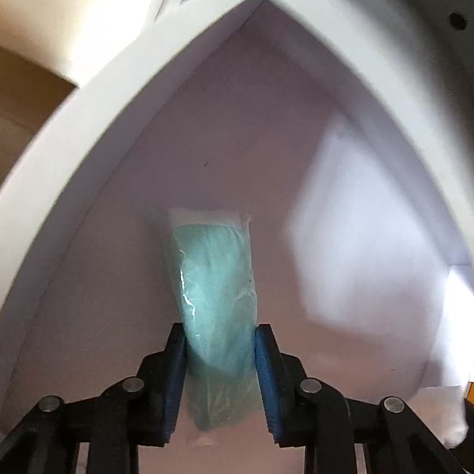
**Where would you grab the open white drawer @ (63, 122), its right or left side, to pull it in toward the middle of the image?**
right

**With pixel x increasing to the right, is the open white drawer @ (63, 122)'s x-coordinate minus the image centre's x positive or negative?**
negative

